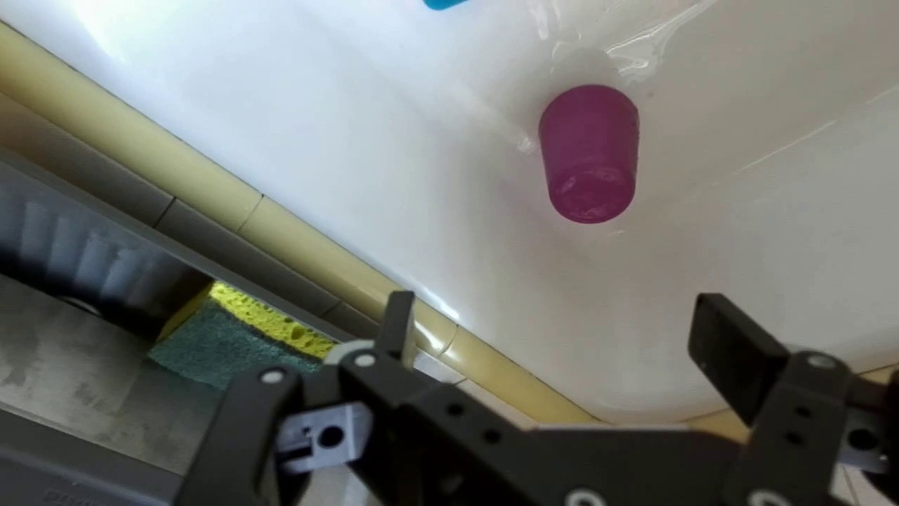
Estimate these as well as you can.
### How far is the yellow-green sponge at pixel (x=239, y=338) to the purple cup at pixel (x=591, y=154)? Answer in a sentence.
It comes to 9.4 inches.

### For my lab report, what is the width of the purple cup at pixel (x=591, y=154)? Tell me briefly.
Somewhere near 2.6 inches.

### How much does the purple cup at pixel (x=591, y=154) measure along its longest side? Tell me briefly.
4.1 inches end to end.

